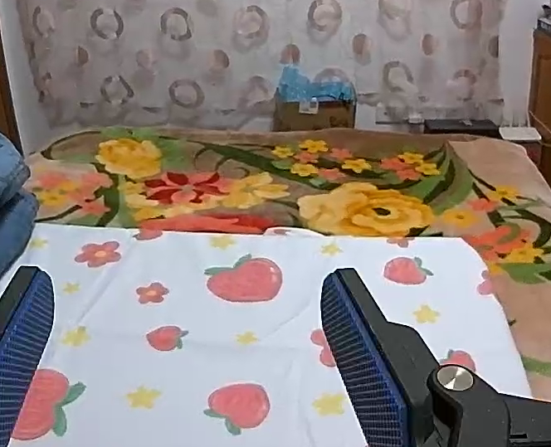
From the camera's point of view, is pixel (475, 428) or pixel (59, 425) farther away? -> pixel (59, 425)
Depth to pixel (109, 55), please. Use metres. -> 2.10 m
the depth at pixel (2, 200)? Use metres. -> 0.48 m
